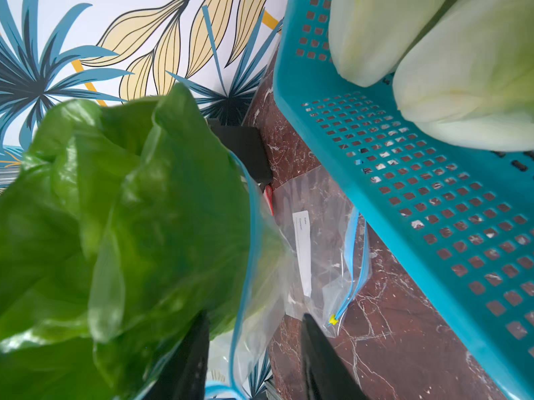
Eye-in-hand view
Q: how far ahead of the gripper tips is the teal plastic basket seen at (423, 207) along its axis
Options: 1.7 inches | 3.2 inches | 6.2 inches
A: 3.2 inches
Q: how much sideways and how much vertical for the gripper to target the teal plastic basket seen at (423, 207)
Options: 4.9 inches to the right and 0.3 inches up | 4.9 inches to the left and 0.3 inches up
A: 4.9 inches to the right and 0.3 inches up
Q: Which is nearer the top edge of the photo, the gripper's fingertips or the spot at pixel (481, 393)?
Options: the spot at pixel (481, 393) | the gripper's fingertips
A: the gripper's fingertips
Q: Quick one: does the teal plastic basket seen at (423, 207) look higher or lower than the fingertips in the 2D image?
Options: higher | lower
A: higher
